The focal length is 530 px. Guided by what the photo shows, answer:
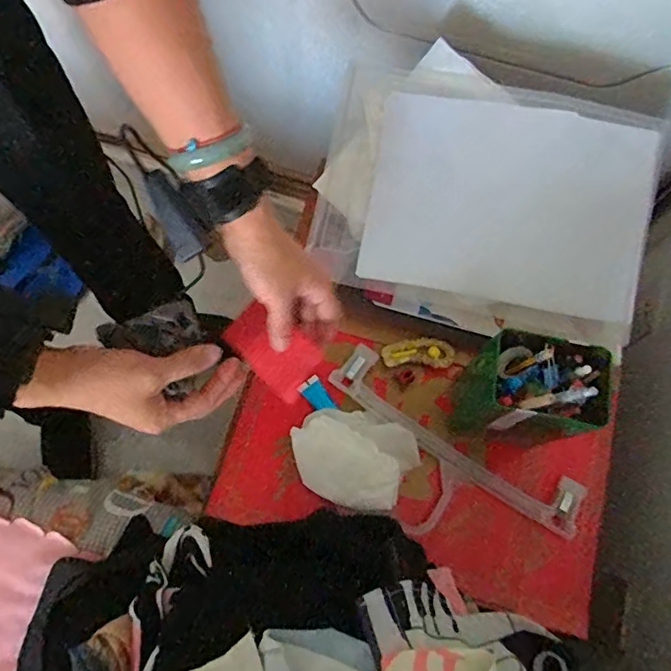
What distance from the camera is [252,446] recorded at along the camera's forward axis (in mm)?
566

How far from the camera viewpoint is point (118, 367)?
37.8 centimetres

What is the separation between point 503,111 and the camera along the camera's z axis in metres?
0.581

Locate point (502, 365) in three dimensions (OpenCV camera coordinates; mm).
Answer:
(143, 25, 454)

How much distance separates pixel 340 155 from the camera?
0.594 meters

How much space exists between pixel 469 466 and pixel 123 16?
493 mm

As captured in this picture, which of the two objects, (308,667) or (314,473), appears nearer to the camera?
(308,667)

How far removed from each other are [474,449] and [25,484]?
0.482m

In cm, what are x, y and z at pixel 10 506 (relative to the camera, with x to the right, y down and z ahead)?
(-33.3, 17.5, 54.5)

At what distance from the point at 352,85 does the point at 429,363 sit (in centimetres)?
31.1

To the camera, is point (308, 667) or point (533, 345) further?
point (533, 345)

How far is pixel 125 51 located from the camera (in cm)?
34.8

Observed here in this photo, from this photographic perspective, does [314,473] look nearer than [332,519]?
No

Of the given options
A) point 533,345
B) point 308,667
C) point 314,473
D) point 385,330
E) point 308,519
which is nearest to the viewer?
point 308,667

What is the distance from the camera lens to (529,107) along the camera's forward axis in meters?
0.572

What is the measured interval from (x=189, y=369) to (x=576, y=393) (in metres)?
0.306

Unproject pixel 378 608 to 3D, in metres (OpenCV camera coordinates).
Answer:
(0.030, 0.189, 0.366)

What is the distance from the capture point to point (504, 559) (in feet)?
1.797

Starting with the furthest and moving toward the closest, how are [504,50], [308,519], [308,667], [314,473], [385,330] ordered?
[504,50] → [385,330] → [314,473] → [308,519] → [308,667]

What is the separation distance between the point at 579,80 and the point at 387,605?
64.3 cm

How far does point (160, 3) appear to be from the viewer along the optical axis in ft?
1.077

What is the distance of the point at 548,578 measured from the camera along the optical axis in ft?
1.785

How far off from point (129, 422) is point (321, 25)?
583 millimetres
